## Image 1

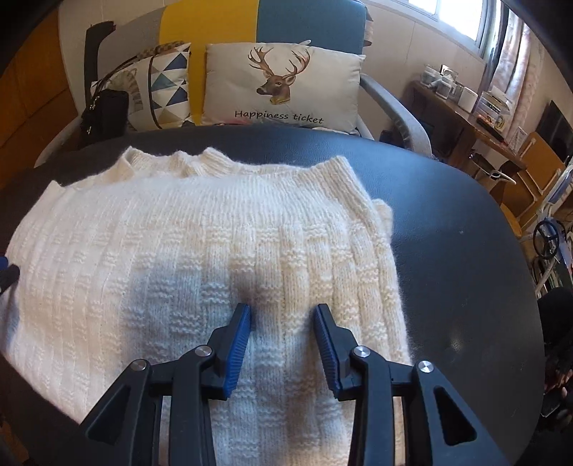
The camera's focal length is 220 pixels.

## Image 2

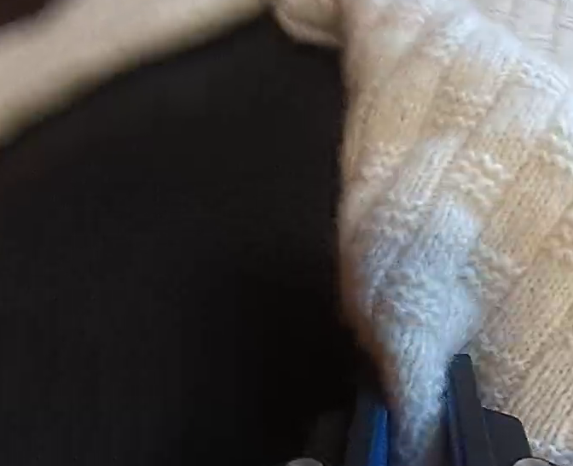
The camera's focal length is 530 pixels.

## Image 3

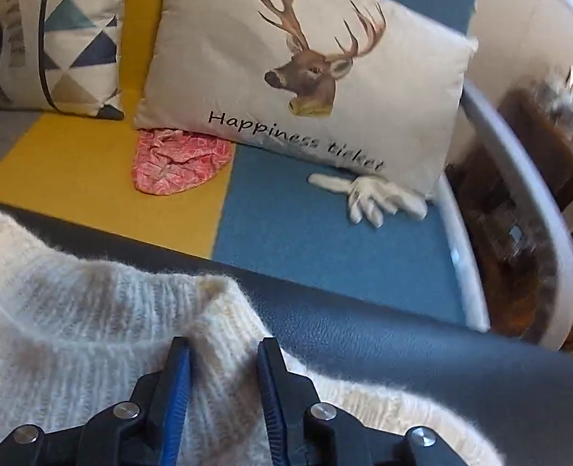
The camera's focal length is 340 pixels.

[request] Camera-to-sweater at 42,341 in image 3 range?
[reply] Approximately 9.5 cm.
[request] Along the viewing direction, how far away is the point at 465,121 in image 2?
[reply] Approximately 13.0 cm.
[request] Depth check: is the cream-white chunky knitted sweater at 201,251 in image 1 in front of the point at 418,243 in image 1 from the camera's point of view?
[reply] Yes.
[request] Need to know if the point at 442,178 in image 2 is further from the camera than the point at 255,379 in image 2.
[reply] No.
